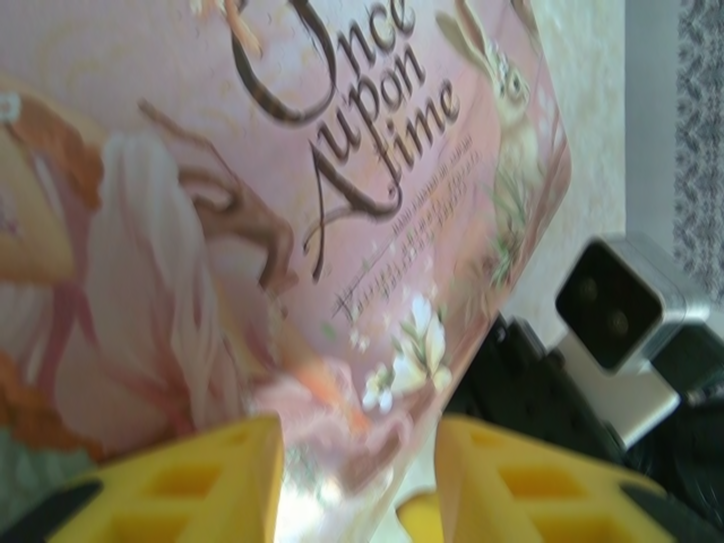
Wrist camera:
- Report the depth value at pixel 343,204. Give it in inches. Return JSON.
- {"answer_in": 4.1}
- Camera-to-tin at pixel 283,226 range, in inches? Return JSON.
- {"answer_in": 3.7}
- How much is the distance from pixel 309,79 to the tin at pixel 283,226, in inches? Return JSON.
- {"answer_in": 1.3}
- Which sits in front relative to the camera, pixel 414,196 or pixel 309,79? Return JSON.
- {"answer": "pixel 309,79"}
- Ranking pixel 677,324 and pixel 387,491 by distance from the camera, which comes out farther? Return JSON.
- {"answer": "pixel 677,324"}
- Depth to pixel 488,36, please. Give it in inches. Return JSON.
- {"answer_in": 5.6}
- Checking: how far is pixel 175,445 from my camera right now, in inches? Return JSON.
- {"answer_in": 3.0}
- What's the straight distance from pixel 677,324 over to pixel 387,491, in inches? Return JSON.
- {"answer_in": 4.6}
